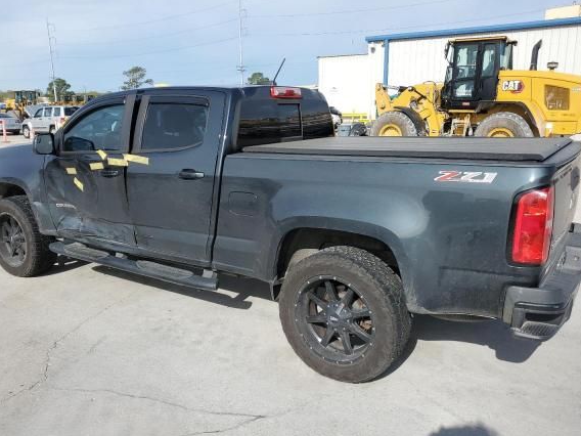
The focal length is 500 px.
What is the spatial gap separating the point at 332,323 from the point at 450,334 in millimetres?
1218

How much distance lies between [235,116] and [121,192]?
1.26m

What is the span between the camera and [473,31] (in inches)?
902

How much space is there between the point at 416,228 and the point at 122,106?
2.83 m

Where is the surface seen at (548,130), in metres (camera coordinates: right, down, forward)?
(6.10, -2.06, 11.87)

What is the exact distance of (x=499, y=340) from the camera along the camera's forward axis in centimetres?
387

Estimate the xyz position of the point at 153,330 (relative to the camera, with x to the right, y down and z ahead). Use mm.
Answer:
(-1122, 920, 4121)

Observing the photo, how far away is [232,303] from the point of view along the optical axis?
15.2ft

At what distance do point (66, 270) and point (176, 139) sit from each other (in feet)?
8.25

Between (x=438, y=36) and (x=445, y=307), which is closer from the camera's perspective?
(x=445, y=307)

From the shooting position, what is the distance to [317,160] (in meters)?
3.25

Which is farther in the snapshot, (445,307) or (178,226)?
(178,226)

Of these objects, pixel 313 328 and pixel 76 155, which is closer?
pixel 313 328

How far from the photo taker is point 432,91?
45.9 ft

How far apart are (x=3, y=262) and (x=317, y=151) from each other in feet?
13.2

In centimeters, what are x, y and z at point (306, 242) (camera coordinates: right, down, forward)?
(11, 17, 363)

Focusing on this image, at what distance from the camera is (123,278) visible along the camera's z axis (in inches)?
209

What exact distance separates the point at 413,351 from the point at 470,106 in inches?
421

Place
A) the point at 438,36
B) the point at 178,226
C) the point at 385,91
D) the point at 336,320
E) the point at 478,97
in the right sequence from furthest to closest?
the point at 438,36, the point at 385,91, the point at 478,97, the point at 178,226, the point at 336,320

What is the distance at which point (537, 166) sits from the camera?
2.59m

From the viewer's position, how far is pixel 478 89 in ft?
41.9

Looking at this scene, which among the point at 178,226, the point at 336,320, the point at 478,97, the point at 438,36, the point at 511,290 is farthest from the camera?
the point at 438,36

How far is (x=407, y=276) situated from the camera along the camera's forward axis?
9.75ft
